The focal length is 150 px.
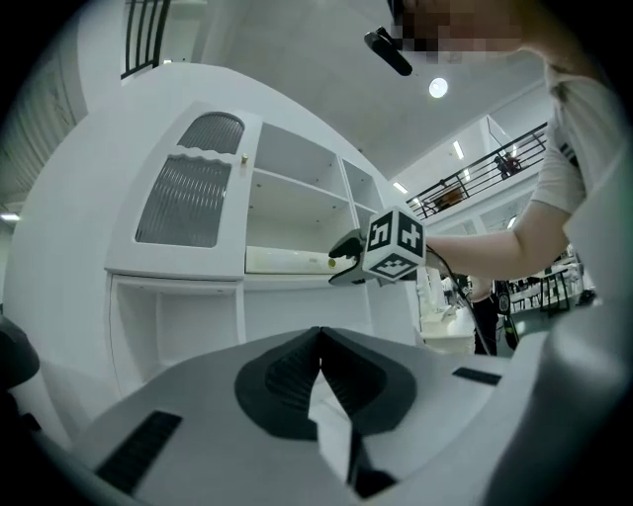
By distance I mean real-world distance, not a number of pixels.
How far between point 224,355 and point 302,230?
664 millimetres

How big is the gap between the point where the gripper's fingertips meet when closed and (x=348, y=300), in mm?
689

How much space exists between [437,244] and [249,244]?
571 mm

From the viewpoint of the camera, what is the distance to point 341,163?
2.215 ft

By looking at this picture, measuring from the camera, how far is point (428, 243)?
226 mm

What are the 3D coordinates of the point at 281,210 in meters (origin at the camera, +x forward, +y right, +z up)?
(0.599, -0.146, 0.173)

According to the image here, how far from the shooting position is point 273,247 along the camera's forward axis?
1.968 ft

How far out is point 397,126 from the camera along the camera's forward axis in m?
3.38

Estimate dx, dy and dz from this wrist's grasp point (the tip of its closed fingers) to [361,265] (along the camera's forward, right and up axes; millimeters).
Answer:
(149, 72, 30)

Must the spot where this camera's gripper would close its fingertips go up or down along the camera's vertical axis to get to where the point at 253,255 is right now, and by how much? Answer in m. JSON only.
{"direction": "up", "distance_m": 0.047}

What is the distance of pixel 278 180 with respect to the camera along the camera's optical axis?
44.1cm

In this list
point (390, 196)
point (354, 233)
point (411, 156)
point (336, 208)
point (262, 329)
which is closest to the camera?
point (354, 233)

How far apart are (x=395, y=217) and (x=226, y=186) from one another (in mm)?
371

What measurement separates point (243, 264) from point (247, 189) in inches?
7.75

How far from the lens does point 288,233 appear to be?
0.66 metres

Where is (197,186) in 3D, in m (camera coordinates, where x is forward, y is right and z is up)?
(0.280, -0.280, 0.157)

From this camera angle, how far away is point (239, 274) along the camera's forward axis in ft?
0.92

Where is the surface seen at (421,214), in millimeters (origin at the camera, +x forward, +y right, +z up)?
(4418, 3606, 1292)

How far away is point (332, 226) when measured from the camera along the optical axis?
667 millimetres

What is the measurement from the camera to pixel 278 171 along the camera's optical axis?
2.422 feet

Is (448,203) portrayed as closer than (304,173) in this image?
No

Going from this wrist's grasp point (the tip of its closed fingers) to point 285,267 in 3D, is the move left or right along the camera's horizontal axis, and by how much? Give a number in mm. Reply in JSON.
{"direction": "left", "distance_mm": 82}

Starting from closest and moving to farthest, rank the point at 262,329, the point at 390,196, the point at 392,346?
the point at 392,346 < the point at 262,329 < the point at 390,196

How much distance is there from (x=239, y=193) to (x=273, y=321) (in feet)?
1.48

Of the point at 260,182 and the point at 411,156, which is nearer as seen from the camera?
the point at 260,182

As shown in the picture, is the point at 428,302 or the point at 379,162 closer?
the point at 428,302

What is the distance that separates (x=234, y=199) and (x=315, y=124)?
4.886 feet
